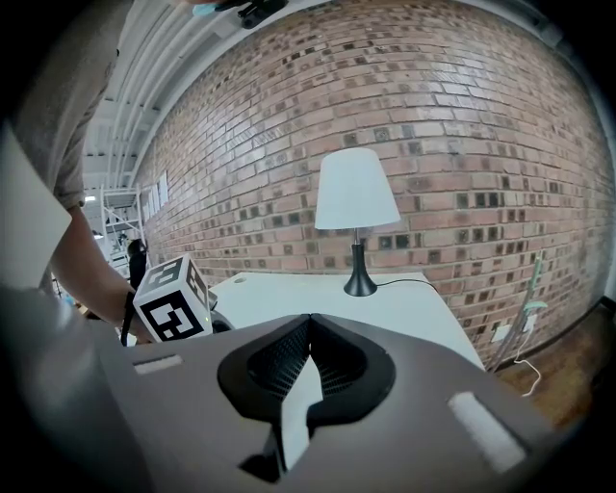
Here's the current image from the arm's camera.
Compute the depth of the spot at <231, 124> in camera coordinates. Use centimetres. About 55.6 centimetres
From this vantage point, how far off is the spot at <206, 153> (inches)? About 25.6 inches
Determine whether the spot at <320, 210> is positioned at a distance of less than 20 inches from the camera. Yep
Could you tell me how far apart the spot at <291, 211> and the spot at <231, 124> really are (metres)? About 0.578 metres
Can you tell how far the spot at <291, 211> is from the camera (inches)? About 21.4 inches
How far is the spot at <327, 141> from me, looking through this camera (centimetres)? About 43.8 centimetres
